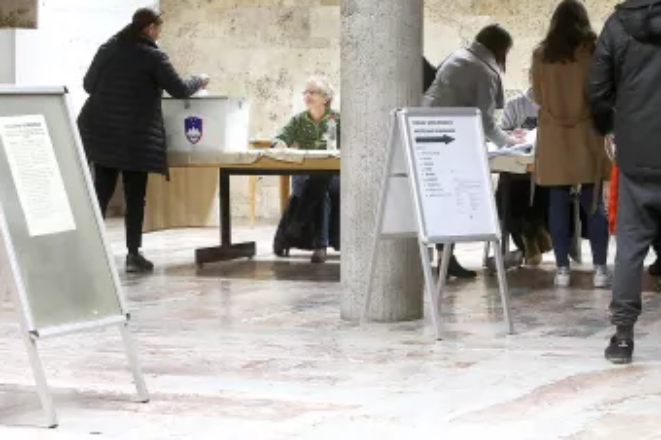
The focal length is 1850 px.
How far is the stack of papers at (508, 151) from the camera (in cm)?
1068.0
